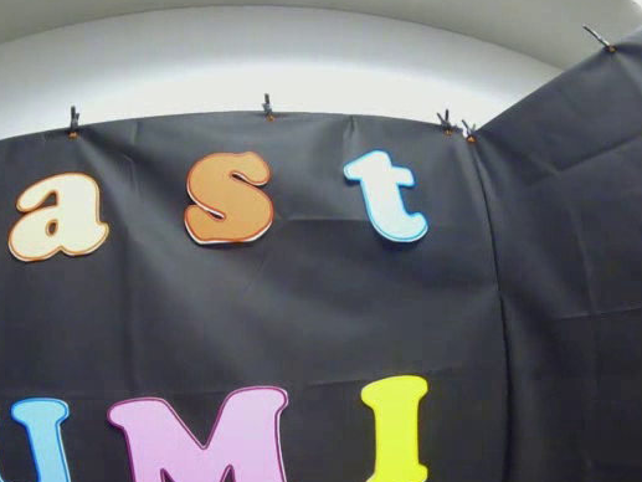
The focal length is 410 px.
Prompt: i need the depth for the surface at (222,372)
[A] 71.1 cm [B] 34.7 cm [C] 145.6 cm [D] 298.0 cm
Response: A

Prompt: How much farther than the surface at (450,104) is the surface at (538,80) from the camera?
[A] 28.5 cm [B] 121.8 cm [C] 59.0 cm
Response: A

Prompt: Estimate how far from the lens the surface at (302,51) is.
[A] 129.8 cm [B] 280.4 cm [C] 60.1 cm
Response: A

